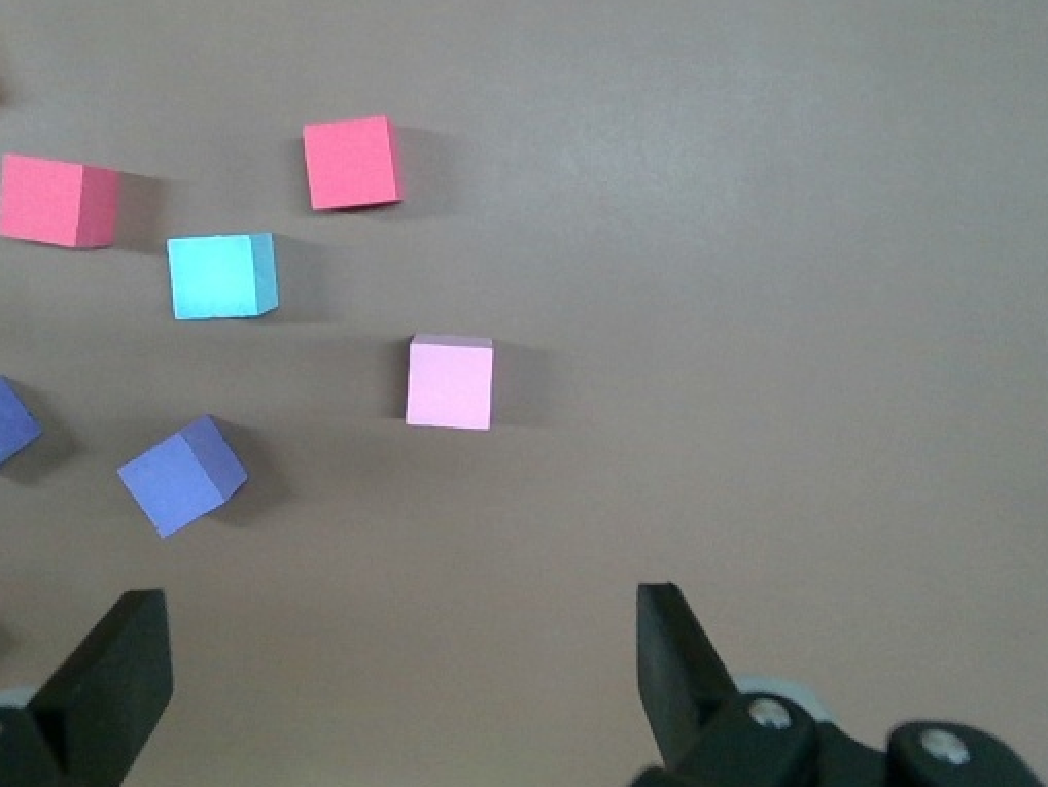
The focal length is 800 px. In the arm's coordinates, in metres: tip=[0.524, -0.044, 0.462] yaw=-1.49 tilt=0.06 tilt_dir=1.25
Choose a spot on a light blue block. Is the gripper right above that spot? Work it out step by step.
Light blue block: pixel (221, 275)
Spot straight below the gripper: (473, 329)
Gap right in the image: about -0.180 m
Gap up in the image: about 0.049 m
Image right, in the arm's axes = (cos(yaw), sin(yaw)) = (cos(-1.49), sin(-1.49)) = (0.081, -0.997)
Image up, in the arm's axes = (-sin(yaw), cos(yaw)) = (0.997, 0.081)
Move = gap right * image right + gap up * image up = -0.180 * (0.081, -0.997) + 0.049 * (0.997, 0.081) = (0.034, 0.183) m
Goal = tip + move = (0.524, -0.044) + (0.034, 0.183) = (0.558, 0.139) m
Distance to move = sqrt(0.034^2 + 0.183^2) = 0.186 m
Lined up (within 0.02 m)? 0.186 >= 0.02, so no
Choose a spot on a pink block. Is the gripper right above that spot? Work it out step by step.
Pink block: pixel (355, 172)
Spot straight below the gripper: (473, 329)
Gap right in the image: about -0.081 m
Gap up in the image: about 0.120 m
Image right, in the arm's axes = (cos(yaw), sin(yaw)) = (cos(-1.49), sin(-1.49)) = (0.081, -0.997)
Image up, in the arm's axes = (-sin(yaw), cos(yaw)) = (0.997, 0.081)
Move = gap right * image right + gap up * image up = -0.081 * (0.081, -0.997) + 0.120 * (0.997, 0.081) = (0.113, 0.090) m
Goal = tip + move = (0.524, -0.044) + (0.113, 0.090) = (0.637, 0.046) m
Distance to move = sqrt(0.113^2 + 0.090^2) = 0.144 m
Lined up (within 0.02 m)? 0.144 >= 0.02, so no
